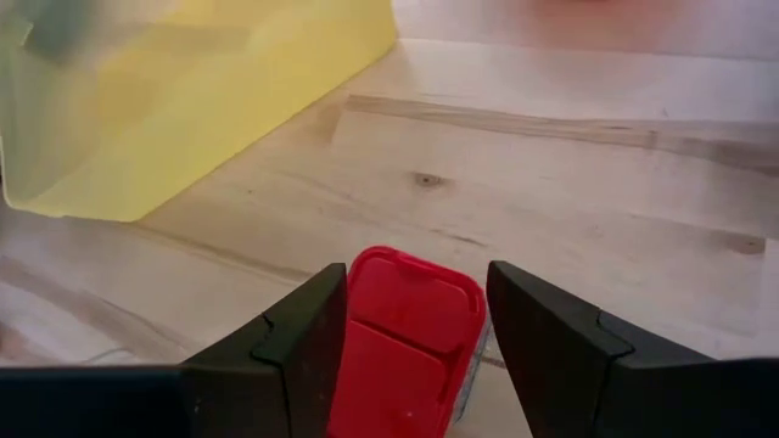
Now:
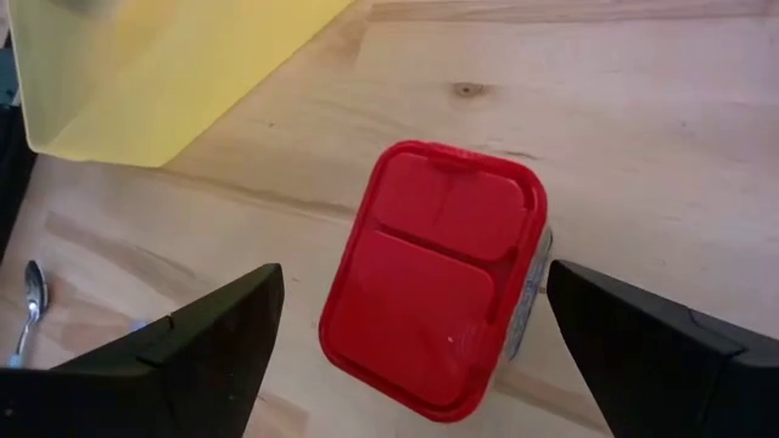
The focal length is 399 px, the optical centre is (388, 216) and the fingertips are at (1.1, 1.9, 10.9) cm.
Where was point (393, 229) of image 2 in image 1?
[368, 321]
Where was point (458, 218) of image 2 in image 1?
[418, 316]
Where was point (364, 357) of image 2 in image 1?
[340, 428]
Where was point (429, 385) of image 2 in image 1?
out of view
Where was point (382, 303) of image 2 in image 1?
[357, 383]
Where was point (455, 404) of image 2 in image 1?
out of view
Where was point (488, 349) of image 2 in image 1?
[439, 424]
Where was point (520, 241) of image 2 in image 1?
[465, 339]
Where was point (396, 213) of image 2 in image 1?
[370, 308]
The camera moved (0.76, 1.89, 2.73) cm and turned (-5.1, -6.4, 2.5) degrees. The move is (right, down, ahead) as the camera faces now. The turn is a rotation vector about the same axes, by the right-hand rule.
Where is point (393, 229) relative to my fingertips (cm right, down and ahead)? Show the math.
In image 1: (368, 321)
Lens distortion: small
Without the rotation = (368, 321) rotated by (5.1, 6.4, -2.5) degrees = (416, 284)
Shift in y = 284 - 229 = 55 px
Pixels from centre = 284 - 216 = 68 px
Depth = (focal length × move down - pixels from centre × move ahead) / shift = (399 × 1.89 - 68 × 2.73) / 55 = (754.11 - 185.64) / 55 = 568.47 / 55 = 10.3 cm
Right of the camera = (x - centre x) × depth / focal length = (393 - 388) × 10.3 / 399 = 0.1 cm
Down from the camera = (y - centre y) × depth / focal length = (229 - 216) × 10.3 / 399 = 0.3 cm
Offset = (right, down, depth) - fingertips = (0.1, 0.3, 10.3) - (1.1, 1.9, 10.9) = (-1.0, -1.6, -0.6) cm
If I closed now, would that point be between the fingertips? maybe
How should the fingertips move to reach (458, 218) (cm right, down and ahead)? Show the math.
In image 1: (418, 316)
Lens distortion: small
Without the rotation = (418, 316) rotated by (5.1, 6.4, -2.5) degrees = (466, 278)
Shift in y = 278 - 218 = 60 px
Pixels from centre = 278 - 216 = 62 px
Depth = (focal length × move down - pixels from centre × move ahead) / shift = (399 × 1.89 - 62 × 2.73) / 60 = (754.11 - 169.26) / 60 = 584.85 / 60 = 9.7 cm
Right of the camera = (x - centre x) × depth / focal length = (458 - 388) × 9.7 / 399 = 1.7 cm
Down from the camera = (y - centre y) × depth / focal length = (218 - 216) × 9.7 / 399 = 0.0 cm
Offset = (right, down, depth) - fingertips = (1.7, 0.0, 9.7) - (1.1, 1.9, 10.9) = (0.6, -1.9, -1.2) cm
If I closed now, would that point be between the fingertips? no
